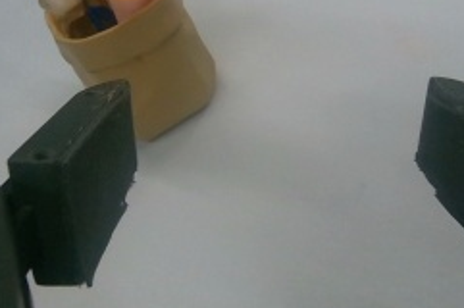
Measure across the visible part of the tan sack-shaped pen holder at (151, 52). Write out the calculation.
Actual size ≈ 6.2 cm
Edges: (84, 84), (195, 29)
Apparent size = √((195 − 84)² + (84 − 29)²) = 124 px
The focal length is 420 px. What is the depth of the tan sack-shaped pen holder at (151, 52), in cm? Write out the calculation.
Distance = focal length × actual size / apparent size = 420 × 6.2 / 124 = 21.0 cm
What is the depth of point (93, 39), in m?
0.18
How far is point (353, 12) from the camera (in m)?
0.27
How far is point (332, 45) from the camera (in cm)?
25.8
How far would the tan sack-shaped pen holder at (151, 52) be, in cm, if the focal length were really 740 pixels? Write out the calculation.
Distance = focal length × actual size / apparent size = 740 × 6.2 / 124 = 37.0 cm
